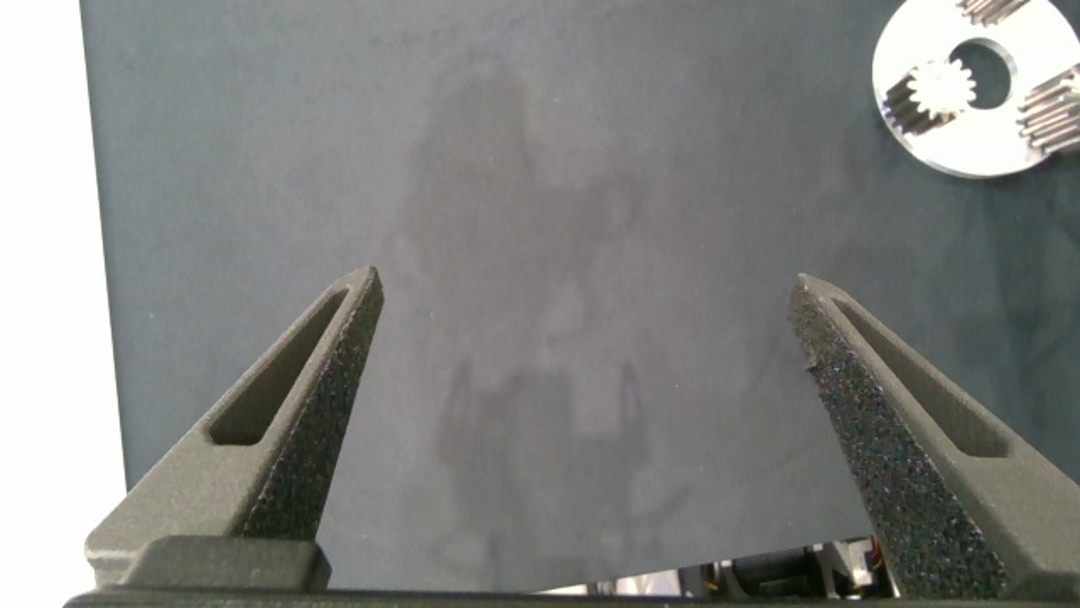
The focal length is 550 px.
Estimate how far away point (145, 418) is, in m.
0.34
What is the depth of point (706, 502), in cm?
34.7
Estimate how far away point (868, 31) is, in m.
0.38
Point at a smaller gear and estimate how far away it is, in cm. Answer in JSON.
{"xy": [932, 93], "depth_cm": 34.2}
